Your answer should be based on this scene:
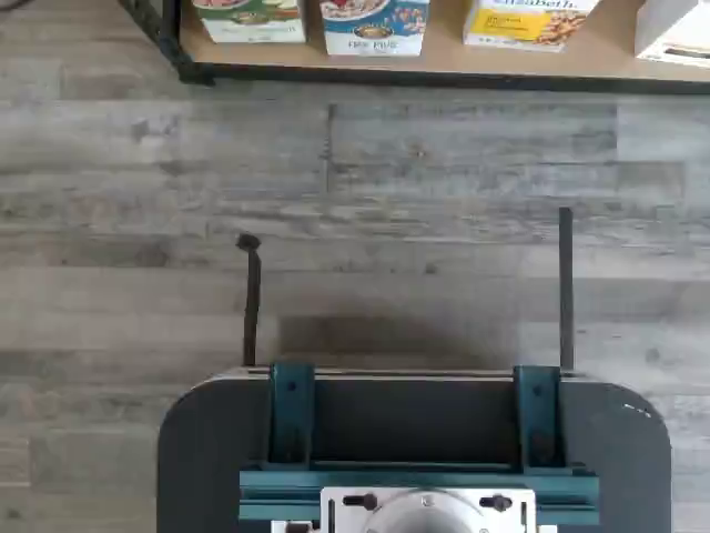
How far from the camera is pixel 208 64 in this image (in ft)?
3.043

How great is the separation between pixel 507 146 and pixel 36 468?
0.847m

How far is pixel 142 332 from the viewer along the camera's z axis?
1.004 m

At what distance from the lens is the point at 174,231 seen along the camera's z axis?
1001 millimetres

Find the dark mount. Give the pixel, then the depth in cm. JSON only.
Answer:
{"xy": [416, 445], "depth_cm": 66.3}

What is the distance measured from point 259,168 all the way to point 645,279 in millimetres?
591

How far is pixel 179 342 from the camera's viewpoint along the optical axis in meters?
1.003

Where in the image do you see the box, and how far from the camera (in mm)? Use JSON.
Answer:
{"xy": [374, 24], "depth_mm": 812}

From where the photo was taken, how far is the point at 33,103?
101.0cm

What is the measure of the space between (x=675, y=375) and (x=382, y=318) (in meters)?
0.436

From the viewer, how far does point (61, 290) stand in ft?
3.303

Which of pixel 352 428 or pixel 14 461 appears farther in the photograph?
pixel 14 461

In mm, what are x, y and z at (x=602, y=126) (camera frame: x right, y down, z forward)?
(350, -224, 988)

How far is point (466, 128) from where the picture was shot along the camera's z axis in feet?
3.245

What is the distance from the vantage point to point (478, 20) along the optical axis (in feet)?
2.735

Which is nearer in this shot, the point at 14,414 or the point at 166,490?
the point at 166,490

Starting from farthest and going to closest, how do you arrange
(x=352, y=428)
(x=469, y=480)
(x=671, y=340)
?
1. (x=671, y=340)
2. (x=352, y=428)
3. (x=469, y=480)

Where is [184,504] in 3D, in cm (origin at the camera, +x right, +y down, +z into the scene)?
(-17.9, 22.5, 67.1)

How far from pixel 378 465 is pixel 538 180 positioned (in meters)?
0.543
